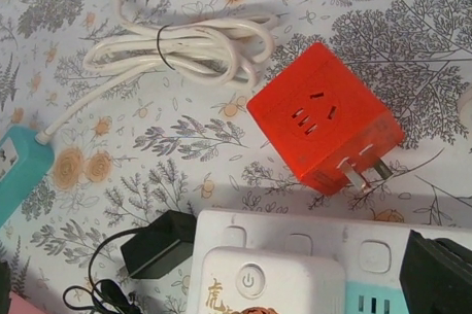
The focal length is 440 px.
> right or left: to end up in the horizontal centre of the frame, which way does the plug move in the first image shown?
left
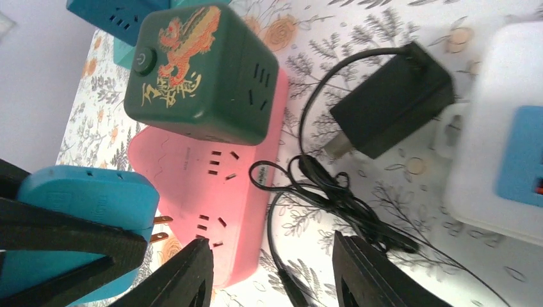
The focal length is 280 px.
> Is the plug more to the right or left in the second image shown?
right
